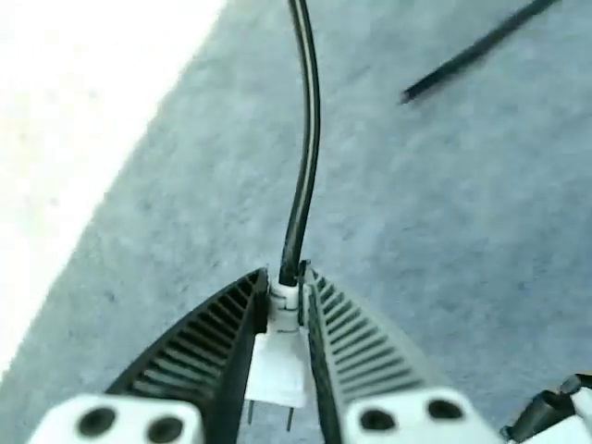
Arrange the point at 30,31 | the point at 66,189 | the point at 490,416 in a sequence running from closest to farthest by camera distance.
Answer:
the point at 30,31 → the point at 66,189 → the point at 490,416

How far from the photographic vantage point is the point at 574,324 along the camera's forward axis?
232 mm

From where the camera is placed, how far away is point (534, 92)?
19.2cm

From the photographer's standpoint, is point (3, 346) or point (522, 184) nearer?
point (522, 184)

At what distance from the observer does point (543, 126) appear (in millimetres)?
197

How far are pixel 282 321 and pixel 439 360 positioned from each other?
162 millimetres

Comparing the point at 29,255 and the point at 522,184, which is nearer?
the point at 522,184

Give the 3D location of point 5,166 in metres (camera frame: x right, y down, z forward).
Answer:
(-0.165, -0.032, 0.237)

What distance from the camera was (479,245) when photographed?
0.222m

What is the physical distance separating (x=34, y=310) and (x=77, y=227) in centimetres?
7.4

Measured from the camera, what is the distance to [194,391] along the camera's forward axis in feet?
0.274

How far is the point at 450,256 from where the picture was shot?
0.741ft

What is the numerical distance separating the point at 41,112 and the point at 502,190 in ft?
0.796

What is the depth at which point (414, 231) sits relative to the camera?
0.732 feet

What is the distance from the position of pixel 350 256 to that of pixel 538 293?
104 millimetres

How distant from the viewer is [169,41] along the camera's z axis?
0.661ft

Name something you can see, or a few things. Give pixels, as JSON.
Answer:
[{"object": "white two-prong plug", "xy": [278, 365]}]

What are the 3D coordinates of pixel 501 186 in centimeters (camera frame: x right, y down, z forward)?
(10.3, -1.8, 20.9)
